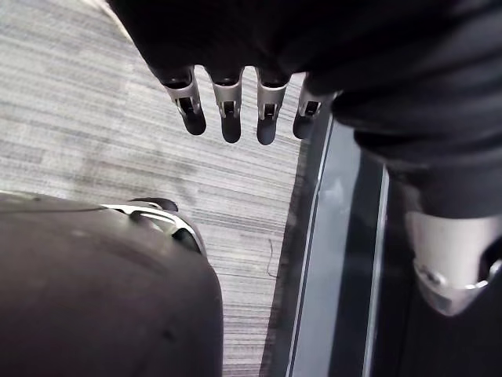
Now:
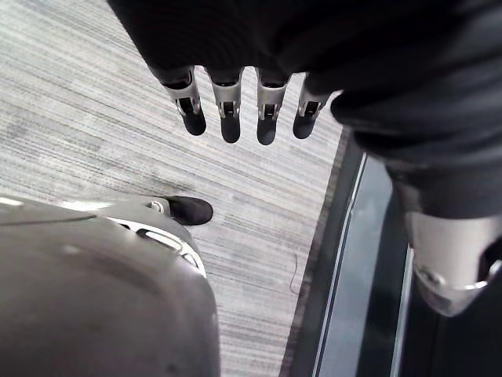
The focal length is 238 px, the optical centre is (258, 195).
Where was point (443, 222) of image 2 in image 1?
on the gripper
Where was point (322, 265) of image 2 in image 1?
[296, 248]
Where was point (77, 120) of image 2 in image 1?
[13, 130]
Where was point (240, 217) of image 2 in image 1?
[208, 210]
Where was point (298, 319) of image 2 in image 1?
[277, 300]
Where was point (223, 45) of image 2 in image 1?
on the gripper
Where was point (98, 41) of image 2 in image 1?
[21, 36]
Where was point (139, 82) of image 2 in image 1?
[74, 77]
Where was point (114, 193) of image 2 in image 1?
hidden
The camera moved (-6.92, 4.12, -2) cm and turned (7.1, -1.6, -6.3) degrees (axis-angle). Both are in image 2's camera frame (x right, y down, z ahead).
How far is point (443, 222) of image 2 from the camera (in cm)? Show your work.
Match in image 1: it moves with the camera, so can't triangulate
Estimated depth ≈ 7.5 cm
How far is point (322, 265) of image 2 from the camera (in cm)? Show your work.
Match in image 1: (296, 248)
Lens distortion: small
Without the rotation = (296, 248) rotated by (-7.1, 1.6, 6.3) degrees = (296, 285)
Shift in x = 296 - 322 = -26 px
Pixels from centre = 296 - 258 = 38 px
Depth = (focal length * move right - pixels from centre * move ahead) / shift = (238 * (-6.92) - 38 * (-2)) / (-26) = (-1646.96 - (-76)) / (-26) = -1570.96 / (-26) = 60.4 cm
